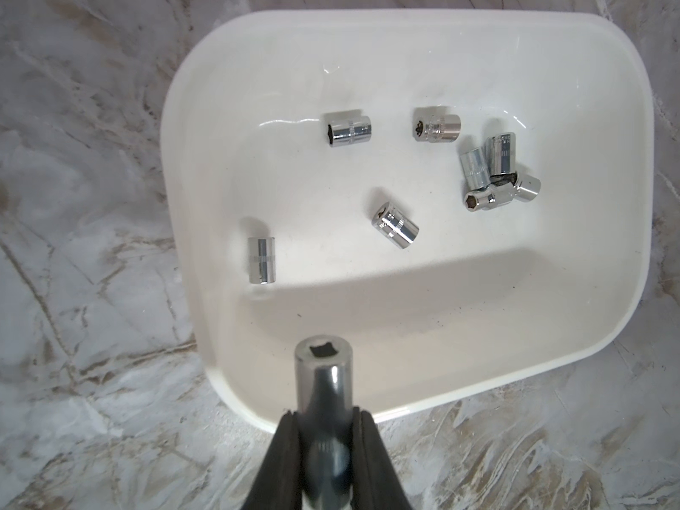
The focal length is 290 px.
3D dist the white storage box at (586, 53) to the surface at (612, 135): 1.8 inches
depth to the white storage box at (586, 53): 5.9 inches
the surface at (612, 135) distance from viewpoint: 6.6 inches
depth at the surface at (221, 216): 6.5 inches
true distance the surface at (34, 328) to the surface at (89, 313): 1.1 inches
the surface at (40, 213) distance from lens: 5.7 inches
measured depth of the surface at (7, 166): 5.5 inches
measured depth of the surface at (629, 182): 6.5 inches
